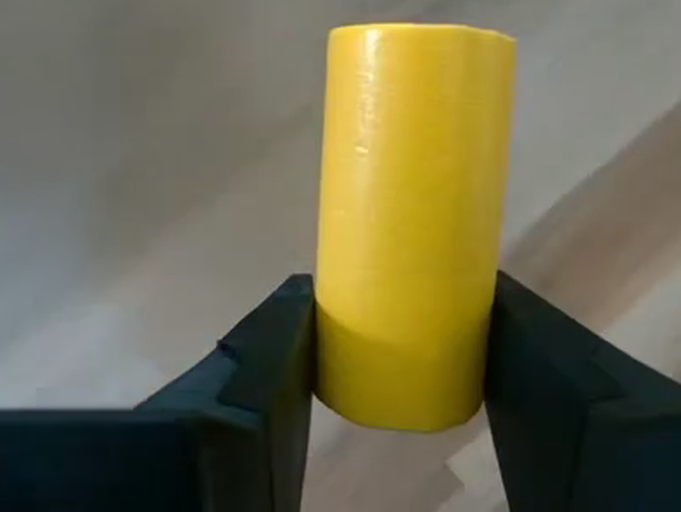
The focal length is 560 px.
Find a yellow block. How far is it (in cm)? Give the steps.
Pixel: (419, 85)
Edges: (401, 427), (423, 25)
Size in the image = √((423 - 401)² + (427 - 25)²) = 403 px
Actual size ≈ 5.9 cm
Depth = focal length × actual size / size in the image = 560 × 5.9 / 403 = 8.2 cm
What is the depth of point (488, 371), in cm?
8.8
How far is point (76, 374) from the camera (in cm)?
15.8
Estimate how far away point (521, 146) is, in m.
0.173
